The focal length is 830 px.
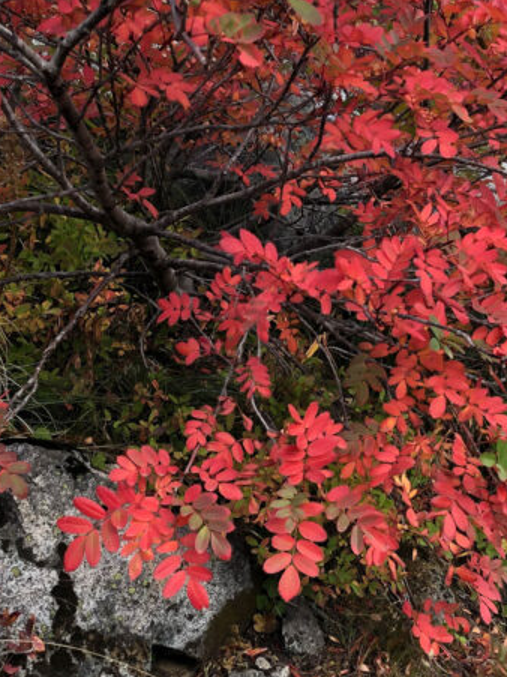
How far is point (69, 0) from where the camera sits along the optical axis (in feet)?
5.91

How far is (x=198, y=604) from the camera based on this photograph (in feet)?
5.49

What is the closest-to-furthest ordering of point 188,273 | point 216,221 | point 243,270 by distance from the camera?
1. point 243,270
2. point 188,273
3. point 216,221

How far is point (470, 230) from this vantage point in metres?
2.13

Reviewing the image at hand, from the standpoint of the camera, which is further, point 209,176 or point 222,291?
point 209,176

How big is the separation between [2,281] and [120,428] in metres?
0.68

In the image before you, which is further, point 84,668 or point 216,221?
point 216,221

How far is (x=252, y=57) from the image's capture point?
1291mm

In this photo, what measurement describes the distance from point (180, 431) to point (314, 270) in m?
0.85

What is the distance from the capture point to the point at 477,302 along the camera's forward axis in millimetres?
1925

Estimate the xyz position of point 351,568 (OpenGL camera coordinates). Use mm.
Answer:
(308, -718, -2595)

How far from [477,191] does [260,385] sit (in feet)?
2.47

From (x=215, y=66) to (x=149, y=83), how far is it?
0.16 meters

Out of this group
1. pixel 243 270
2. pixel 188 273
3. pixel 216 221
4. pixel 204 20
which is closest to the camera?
pixel 204 20

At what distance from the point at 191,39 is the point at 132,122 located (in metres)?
1.27

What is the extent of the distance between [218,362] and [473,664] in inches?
50.9

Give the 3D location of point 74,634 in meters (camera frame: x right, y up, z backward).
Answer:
(-0.52, -0.86, -2.40)

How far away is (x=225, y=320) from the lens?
2051mm

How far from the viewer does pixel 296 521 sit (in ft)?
5.92

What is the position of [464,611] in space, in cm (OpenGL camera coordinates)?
(68, -87, -266)

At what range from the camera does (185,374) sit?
284 cm

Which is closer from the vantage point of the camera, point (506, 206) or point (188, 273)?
point (506, 206)

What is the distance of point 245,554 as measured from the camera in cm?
267
